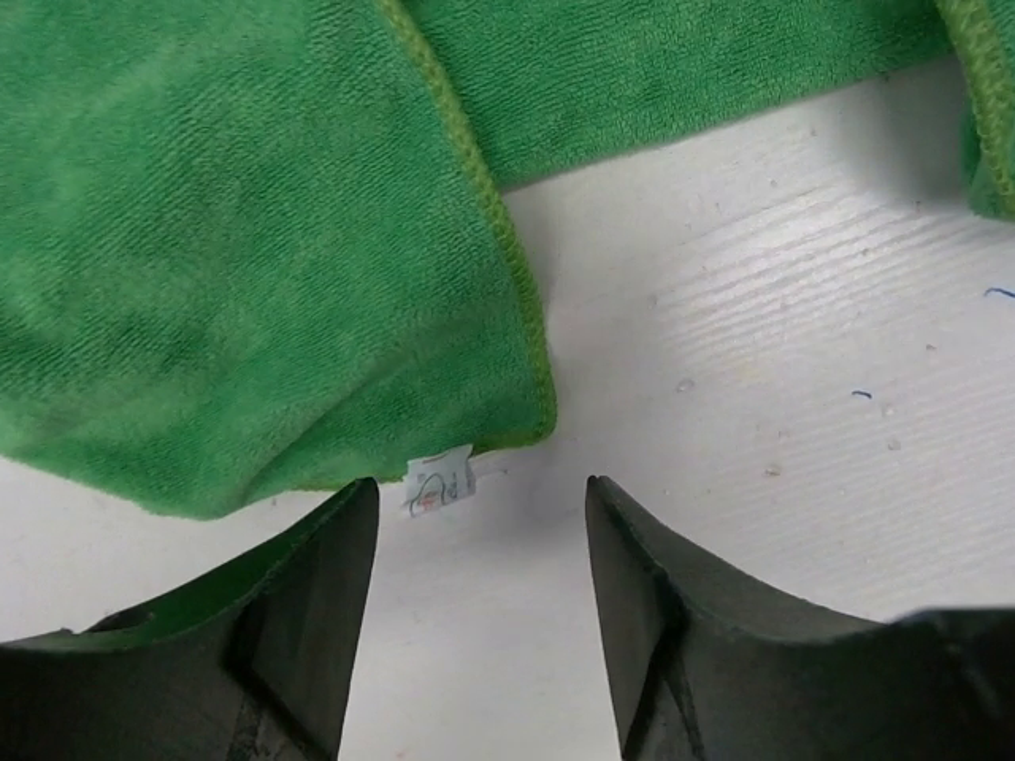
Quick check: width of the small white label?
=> About 1.4 centimeters.
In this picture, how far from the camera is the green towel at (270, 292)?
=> 15.1 centimeters or so.
